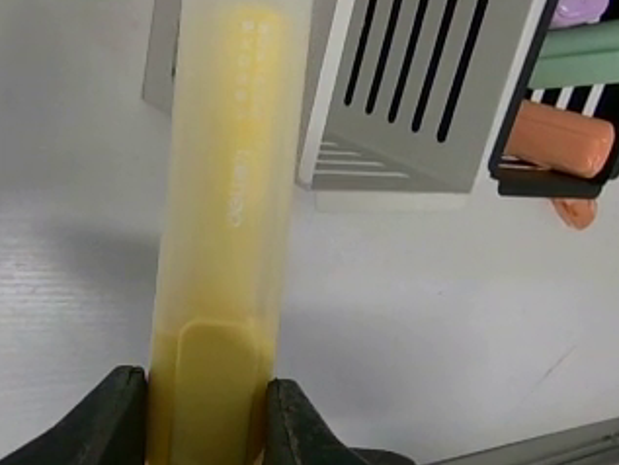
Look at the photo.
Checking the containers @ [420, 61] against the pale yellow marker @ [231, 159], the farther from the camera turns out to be the containers.
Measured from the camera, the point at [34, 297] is 299 millimetres away.
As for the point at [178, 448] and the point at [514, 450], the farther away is the point at [514, 450].
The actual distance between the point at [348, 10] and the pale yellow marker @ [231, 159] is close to 89 millimetres.
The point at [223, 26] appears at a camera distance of 134 millimetres.
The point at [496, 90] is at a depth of 264 millimetres.
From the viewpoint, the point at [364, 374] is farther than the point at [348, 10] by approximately 248 millimetres.
